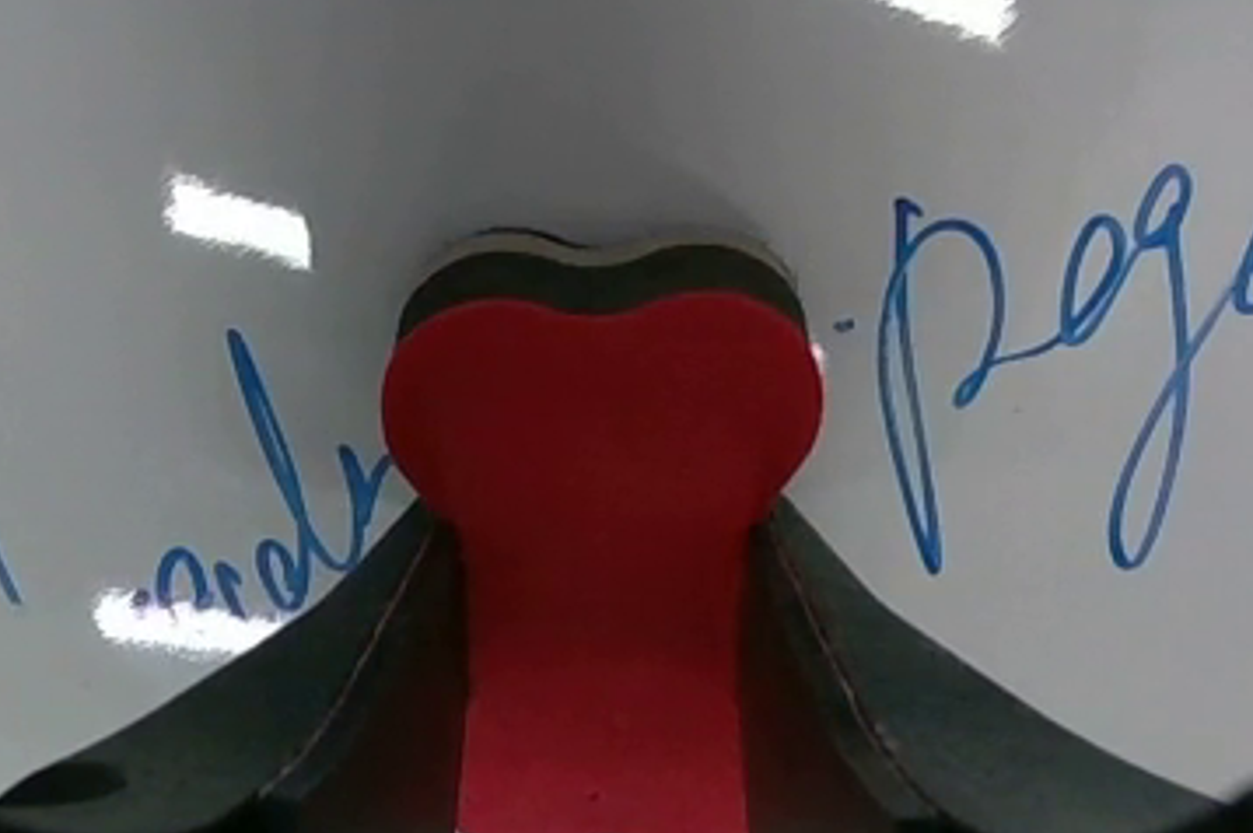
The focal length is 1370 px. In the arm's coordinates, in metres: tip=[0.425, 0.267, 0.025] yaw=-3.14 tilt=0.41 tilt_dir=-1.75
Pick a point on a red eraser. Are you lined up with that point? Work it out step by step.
Red eraser: pixel (600, 558)
Going straight down, the gripper lands at: (600, 522)
Gap right in the picture: about -0.001 m
Gap up in the picture: about 0.010 m (measured parallel to the ground, though from here the point appears below the landing spot)
Picture right, in the arm's axes = (cos(yaw), sin(yaw)) = (cos(-3.14), sin(-3.14)) = (-1.000, -0.002)
Picture up, in the arm's axes = (-sin(yaw), cos(yaw)) = (0.002, -1.000)
Move = gap right * picture right + gap up * picture up = -0.001 * (-1.000, -0.002) + 0.010 * (0.002, -1.000) = (0.001, -0.010) m
New position = tip + move = (0.425, 0.267) + (0.001, -0.010) = (0.426, 0.257) m
Length of the move = sqrt(0.001^2 + (-0.010)^2) = 0.010 m
Lined up (within 0.02 m)? 0.010 < 0.02, so yes
